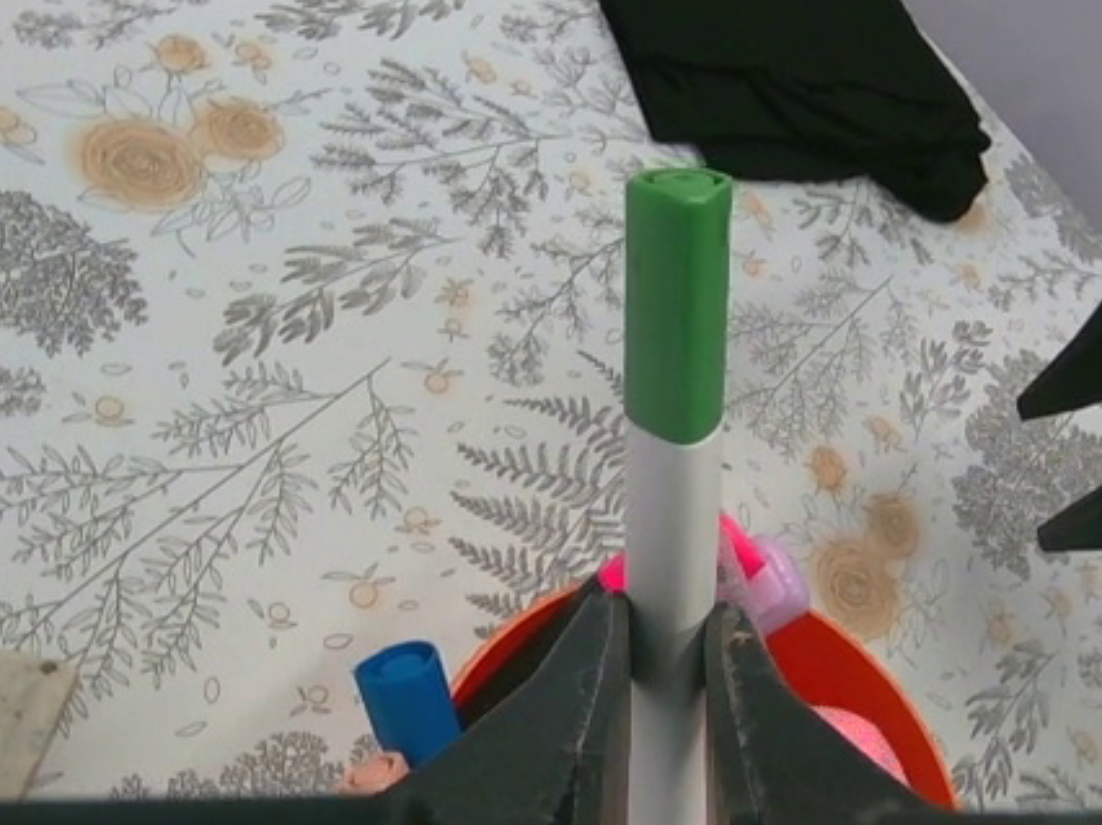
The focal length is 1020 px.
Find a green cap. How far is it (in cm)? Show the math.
Pixel: (681, 203)
Endpoints: (674, 440), (679, 169)
Apparent size = sqrt((679 - 674)^2 + (440 - 169)^2) = 271 px
Real size ≈ 3.2 cm
Depth = focal length * real size / apparent size = 1020 * 3.2 / 271 = 12.0 cm
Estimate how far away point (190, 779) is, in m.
0.278
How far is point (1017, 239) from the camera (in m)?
0.603
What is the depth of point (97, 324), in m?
0.321
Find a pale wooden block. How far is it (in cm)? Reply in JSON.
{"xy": [9, 725], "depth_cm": 25.3}
